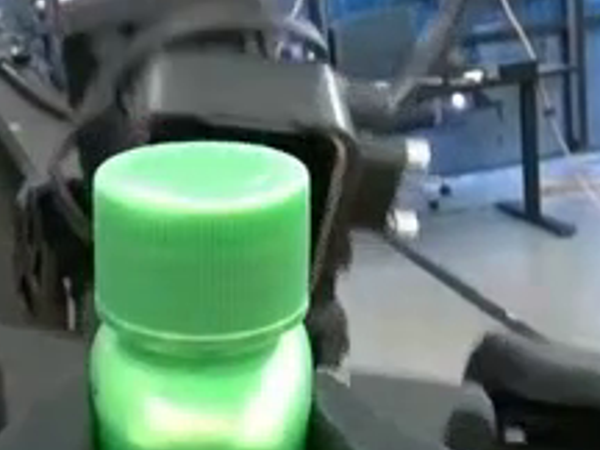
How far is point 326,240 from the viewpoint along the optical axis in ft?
0.67

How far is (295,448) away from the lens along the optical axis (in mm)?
93

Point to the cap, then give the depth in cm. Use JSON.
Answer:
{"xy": [204, 223], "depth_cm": 8.6}

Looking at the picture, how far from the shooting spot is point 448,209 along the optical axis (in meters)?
5.32

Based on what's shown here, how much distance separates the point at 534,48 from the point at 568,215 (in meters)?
0.90

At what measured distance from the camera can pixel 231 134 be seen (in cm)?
18.8

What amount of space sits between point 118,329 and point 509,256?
4503 mm

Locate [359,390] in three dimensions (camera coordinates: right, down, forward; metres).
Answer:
(0.010, 0.031, 0.175)

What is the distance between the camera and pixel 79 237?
30.2cm

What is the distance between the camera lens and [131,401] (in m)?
0.09

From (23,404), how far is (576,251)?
4506mm

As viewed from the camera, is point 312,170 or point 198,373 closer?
point 198,373

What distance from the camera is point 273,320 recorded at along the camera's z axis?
0.09m

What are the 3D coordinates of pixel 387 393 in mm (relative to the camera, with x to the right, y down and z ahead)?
(16, 32, 176)

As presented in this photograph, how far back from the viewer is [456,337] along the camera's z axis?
3.55 meters

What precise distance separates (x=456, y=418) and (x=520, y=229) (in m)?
4.90

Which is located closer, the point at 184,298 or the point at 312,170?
the point at 184,298
